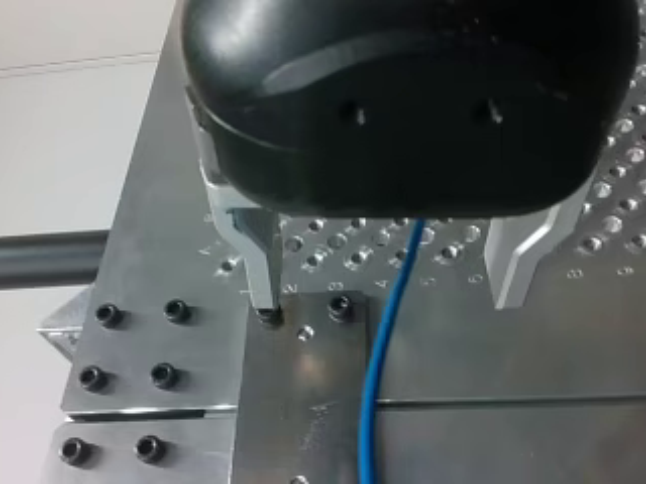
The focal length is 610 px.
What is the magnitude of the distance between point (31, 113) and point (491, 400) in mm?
1546

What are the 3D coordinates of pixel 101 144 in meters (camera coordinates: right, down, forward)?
(-0.502, -0.222, 1.420)

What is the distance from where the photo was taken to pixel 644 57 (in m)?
0.33

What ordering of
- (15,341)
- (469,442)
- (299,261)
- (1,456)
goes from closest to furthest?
(469,442)
(299,261)
(1,456)
(15,341)

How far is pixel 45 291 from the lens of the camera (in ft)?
3.98

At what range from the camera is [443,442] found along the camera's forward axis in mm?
220

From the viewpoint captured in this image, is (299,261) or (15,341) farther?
(15,341)

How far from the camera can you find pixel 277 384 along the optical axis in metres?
0.24

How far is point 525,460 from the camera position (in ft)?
0.69

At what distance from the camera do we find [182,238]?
11.65 inches

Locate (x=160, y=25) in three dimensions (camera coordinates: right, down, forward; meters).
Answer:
(-0.386, -0.517, 1.490)

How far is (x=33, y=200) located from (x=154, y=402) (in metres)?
1.23

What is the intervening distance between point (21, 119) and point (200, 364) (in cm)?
146.4

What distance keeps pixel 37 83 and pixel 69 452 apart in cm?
156.6

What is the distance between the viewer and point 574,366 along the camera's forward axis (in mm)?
230

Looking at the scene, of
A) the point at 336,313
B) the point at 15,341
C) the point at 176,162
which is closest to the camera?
the point at 336,313

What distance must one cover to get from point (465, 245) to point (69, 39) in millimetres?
1513

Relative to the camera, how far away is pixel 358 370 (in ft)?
0.78

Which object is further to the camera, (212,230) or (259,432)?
(212,230)

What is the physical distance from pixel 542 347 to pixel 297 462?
4.05 inches

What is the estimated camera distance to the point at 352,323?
25.0 centimetres

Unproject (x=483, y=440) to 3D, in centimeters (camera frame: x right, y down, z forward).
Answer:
(5.8, 7.1, 21.8)

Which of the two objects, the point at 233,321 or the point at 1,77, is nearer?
the point at 233,321
